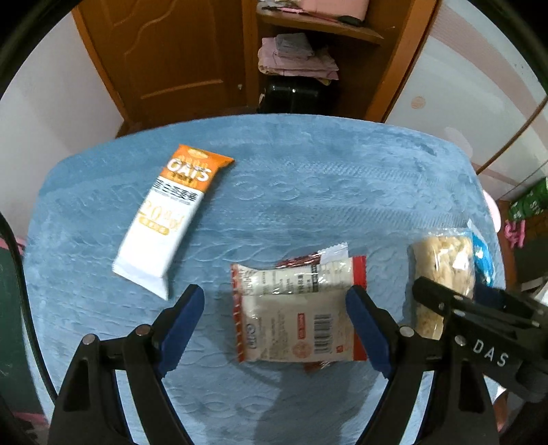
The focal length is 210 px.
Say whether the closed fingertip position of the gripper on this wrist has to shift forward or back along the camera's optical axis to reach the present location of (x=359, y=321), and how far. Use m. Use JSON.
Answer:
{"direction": "back", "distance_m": 0.040}

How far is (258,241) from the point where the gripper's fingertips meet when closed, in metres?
0.035

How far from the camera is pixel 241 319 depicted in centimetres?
12.2

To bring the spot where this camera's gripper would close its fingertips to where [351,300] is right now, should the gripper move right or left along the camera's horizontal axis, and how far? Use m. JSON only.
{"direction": "right", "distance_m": 0.043}

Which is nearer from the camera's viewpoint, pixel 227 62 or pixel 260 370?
pixel 260 370

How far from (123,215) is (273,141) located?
15.2cm

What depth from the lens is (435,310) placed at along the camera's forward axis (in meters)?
0.100

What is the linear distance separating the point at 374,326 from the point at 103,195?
24.1 cm

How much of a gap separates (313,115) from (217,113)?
109.5 cm

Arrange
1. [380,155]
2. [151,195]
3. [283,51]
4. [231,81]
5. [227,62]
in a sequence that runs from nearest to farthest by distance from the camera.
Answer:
[151,195] < [380,155] < [283,51] < [227,62] < [231,81]

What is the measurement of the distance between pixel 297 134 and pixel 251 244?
11.3 centimetres

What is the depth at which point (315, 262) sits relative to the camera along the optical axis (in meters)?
0.139

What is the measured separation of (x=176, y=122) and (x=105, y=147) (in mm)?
1083

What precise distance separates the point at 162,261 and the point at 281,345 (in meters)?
0.094

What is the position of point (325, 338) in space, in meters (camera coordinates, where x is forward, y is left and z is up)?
(0.111, -0.031, -0.063)

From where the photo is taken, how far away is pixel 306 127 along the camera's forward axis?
7.36 inches

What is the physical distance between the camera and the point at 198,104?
1.047 metres

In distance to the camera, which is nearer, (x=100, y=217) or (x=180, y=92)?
(x=100, y=217)

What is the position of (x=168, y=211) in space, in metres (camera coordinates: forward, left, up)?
(0.136, 0.074, 0.015)

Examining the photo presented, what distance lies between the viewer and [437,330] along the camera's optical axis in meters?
0.105

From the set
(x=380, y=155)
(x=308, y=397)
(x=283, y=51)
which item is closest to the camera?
(x=308, y=397)

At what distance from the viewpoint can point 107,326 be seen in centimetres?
12.2

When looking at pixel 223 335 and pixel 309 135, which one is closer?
pixel 223 335

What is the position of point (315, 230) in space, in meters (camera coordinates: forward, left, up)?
(0.153, -0.032, 0.001)

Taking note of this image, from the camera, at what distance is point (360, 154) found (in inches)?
7.03

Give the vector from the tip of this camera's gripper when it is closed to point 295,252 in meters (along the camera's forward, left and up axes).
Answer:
(0.017, -0.016, 0.021)

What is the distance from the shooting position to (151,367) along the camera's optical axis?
0.052m
